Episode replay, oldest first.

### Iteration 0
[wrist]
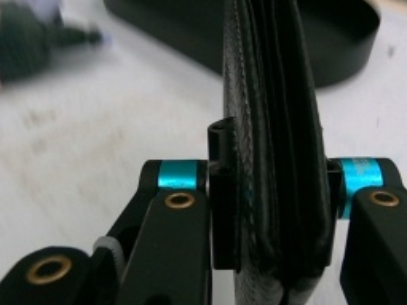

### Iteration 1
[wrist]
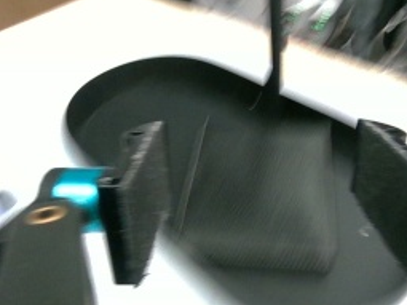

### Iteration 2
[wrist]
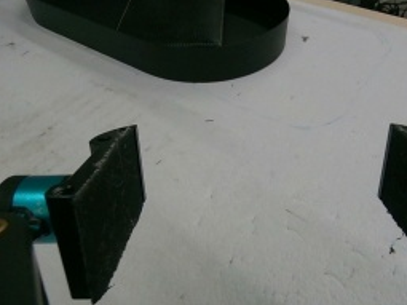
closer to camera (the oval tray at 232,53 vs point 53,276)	Point 53,276.
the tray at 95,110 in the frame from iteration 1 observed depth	316 millimetres.
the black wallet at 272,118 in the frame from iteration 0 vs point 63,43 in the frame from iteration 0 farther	Point 63,43 in the frame from iteration 0.
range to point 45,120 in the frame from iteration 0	249 millimetres.
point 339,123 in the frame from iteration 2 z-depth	234 millimetres.
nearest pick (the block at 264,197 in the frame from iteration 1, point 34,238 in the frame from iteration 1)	Point 34,238 in the frame from iteration 1.
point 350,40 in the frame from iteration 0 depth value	302 millimetres.
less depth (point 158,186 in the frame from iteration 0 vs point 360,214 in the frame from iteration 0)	Point 360,214 in the frame from iteration 0.
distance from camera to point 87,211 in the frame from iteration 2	80 millimetres.
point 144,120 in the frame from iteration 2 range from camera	249 millimetres.
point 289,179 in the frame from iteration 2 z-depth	200 millimetres.
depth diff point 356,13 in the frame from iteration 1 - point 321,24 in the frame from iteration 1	-226 millimetres.
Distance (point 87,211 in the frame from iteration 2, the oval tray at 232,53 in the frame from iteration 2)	211 millimetres.
